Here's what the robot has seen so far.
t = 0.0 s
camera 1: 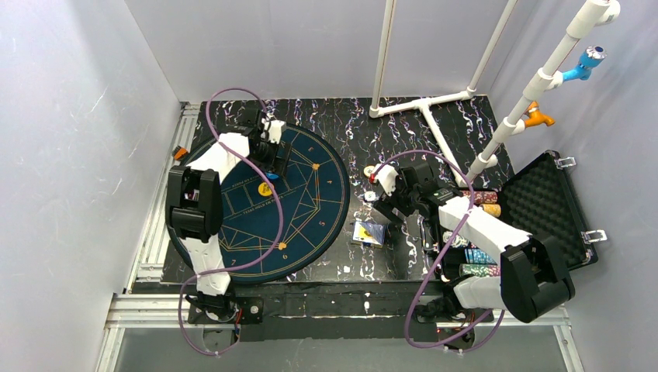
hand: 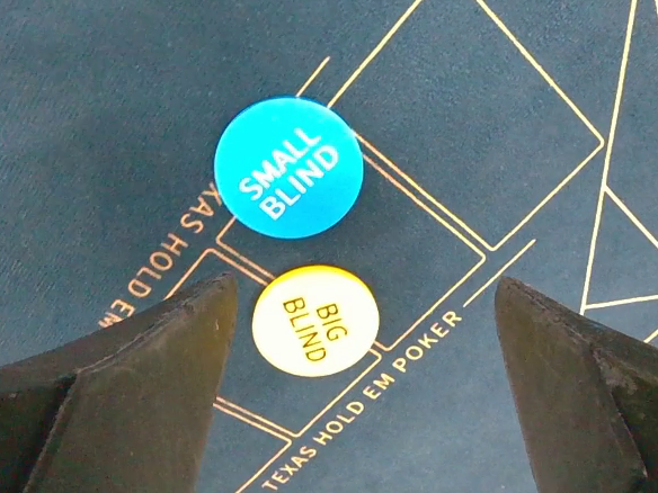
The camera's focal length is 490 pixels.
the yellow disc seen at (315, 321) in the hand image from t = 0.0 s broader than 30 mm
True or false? true
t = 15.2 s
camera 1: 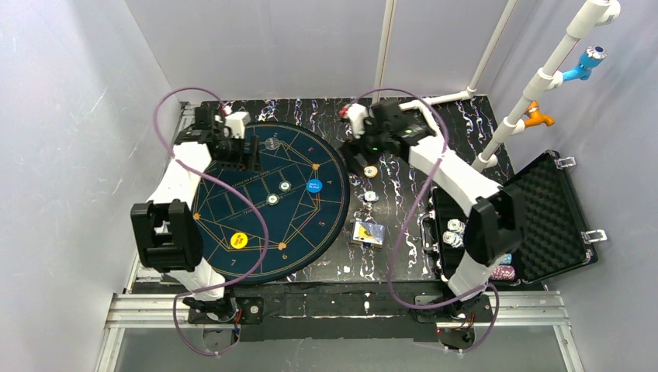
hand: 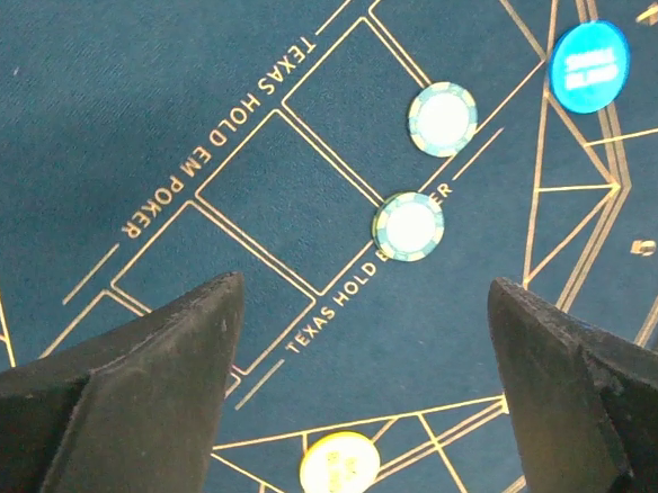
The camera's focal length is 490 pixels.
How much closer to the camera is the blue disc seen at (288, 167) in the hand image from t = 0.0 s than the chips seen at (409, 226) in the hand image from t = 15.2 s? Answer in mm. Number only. 108
